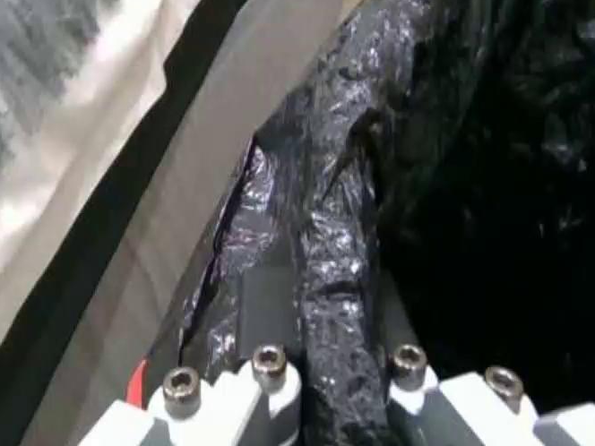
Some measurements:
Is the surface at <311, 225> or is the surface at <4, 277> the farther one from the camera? the surface at <4, 277>
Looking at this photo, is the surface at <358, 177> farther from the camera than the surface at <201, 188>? no
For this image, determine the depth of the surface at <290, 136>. 13.1 centimeters
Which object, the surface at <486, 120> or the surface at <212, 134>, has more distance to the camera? the surface at <212, 134>
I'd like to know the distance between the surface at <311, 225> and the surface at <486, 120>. 10.3 centimeters
